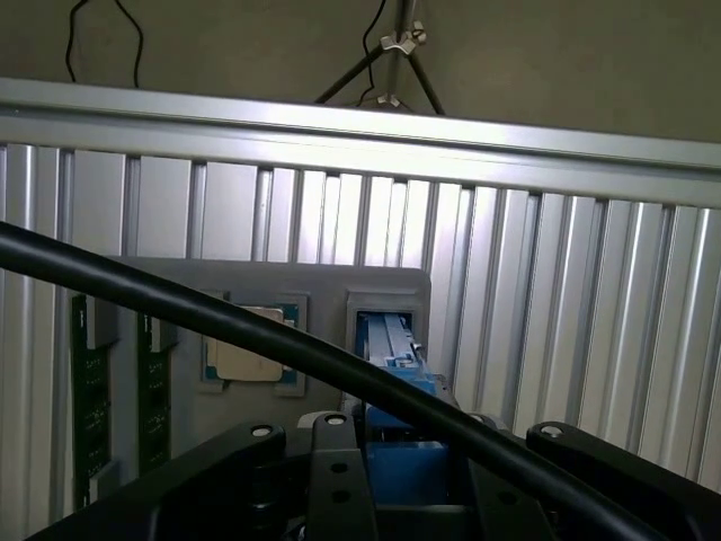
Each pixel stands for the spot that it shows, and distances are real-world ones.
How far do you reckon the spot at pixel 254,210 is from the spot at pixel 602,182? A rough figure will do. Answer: That's roughly 206 mm.
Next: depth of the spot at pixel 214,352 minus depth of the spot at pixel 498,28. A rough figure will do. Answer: Approximately -855 mm.
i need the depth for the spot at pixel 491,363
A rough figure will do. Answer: About 267 mm.
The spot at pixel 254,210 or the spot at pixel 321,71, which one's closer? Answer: The spot at pixel 254,210 is in front.
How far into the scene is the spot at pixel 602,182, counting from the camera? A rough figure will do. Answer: That's 260 mm.
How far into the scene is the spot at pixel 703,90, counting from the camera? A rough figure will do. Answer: 1106 mm or so.
